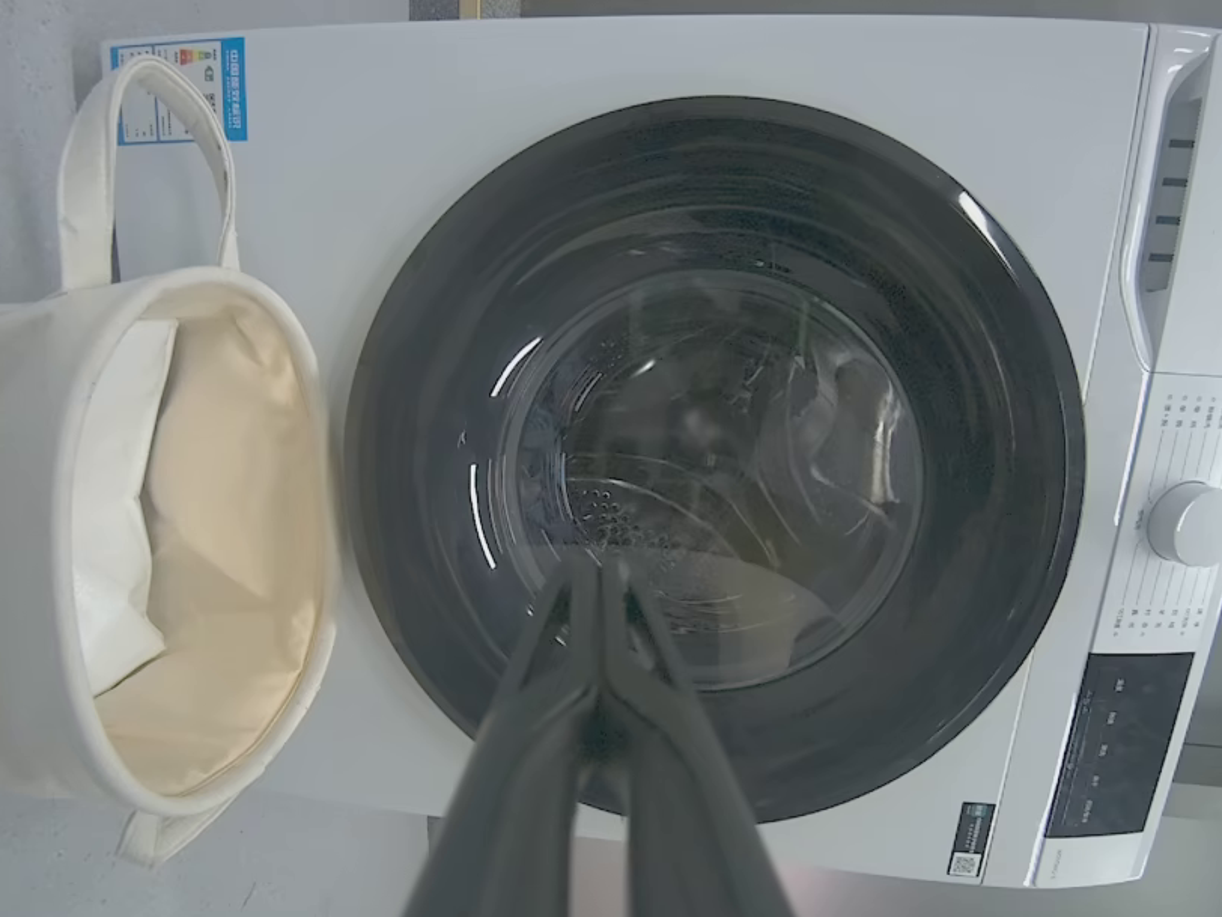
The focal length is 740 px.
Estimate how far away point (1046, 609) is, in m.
0.47
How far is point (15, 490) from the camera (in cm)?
31.6
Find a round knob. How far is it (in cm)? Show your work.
Location: (1191, 520)
Opposite edges: (1177, 562), (1204, 482)
Span in the image = sqrt((1204 - 1177)^2 + (562 - 482)^2) = 84 px
True span: about 5.3 cm
Distance from the camera = focal length * true span / span in the image = 740 * 5.3 / 84 = 46.7 cm
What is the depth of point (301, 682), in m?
0.52
